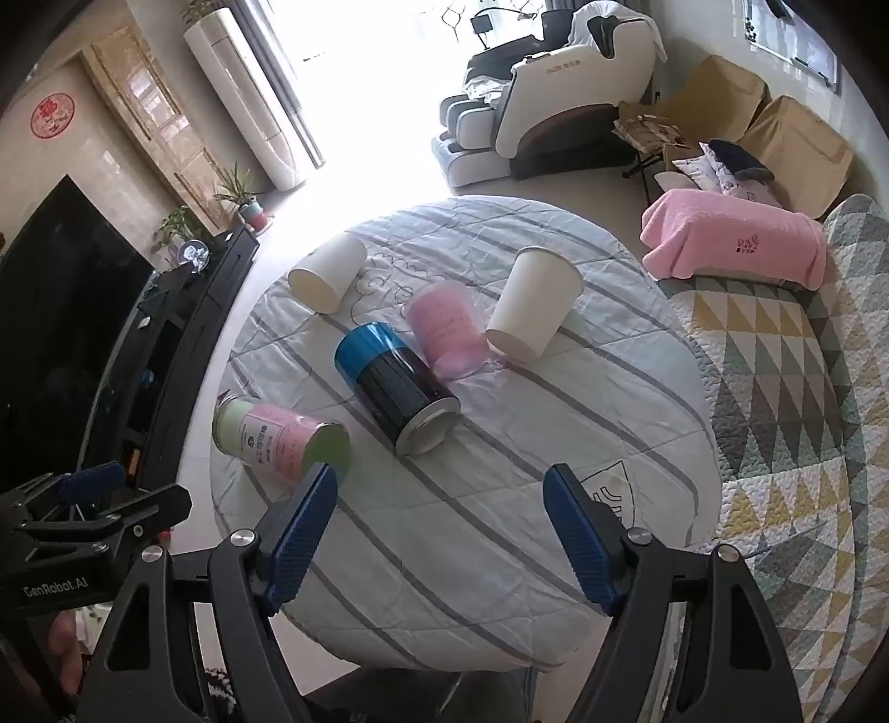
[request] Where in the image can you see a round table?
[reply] (x=473, y=583)
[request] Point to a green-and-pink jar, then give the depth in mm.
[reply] (x=277, y=436), 257 mm
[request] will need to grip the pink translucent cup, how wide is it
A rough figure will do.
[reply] 60 mm
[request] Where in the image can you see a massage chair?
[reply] (x=555, y=113)
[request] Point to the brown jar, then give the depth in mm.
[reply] brown jar not visible
